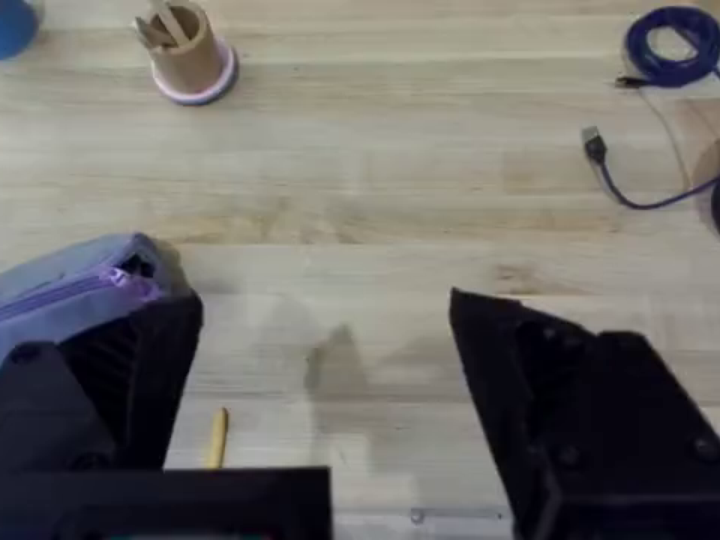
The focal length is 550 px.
Prompt: For the point at column 57, row 257 and the point at column 44, row 102, which is farther from the camera?
A: the point at column 44, row 102
B: the point at column 57, row 257
Response: A: the point at column 44, row 102

Prompt: Tell me how far into the scene the point at column 182, row 60 sits, measured from the camera.
A: 0.23 metres
B: 0.46 metres
C: 0.11 metres
Response: B: 0.46 metres

Prompt: From where this photo was taken, how far away is the point at column 284, row 288?
A: 0.26 metres
B: 1.66 metres
C: 0.90 metres
D: 0.48 metres
Response: D: 0.48 metres

Prompt: Depth to the point at column 530, row 182, please.
A: 0.51 metres
B: 0.84 metres
C: 2.35 metres
D: 1.41 metres
Response: A: 0.51 metres

Prompt: Report the depth value at the point at column 221, row 357.
A: 0.47 metres
B: 0.88 metres
Response: A: 0.47 metres

Prompt: From the point at column 221, row 357, how far is the point at column 284, row 288?
A: 0.25 metres
B: 0.12 metres
C: 0.08 metres
D: 0.17 metres
Response: C: 0.08 metres

Prompt: What's the camera depth reading for the point at column 81, row 111?
A: 0.32 metres
B: 0.52 metres
Response: B: 0.52 metres

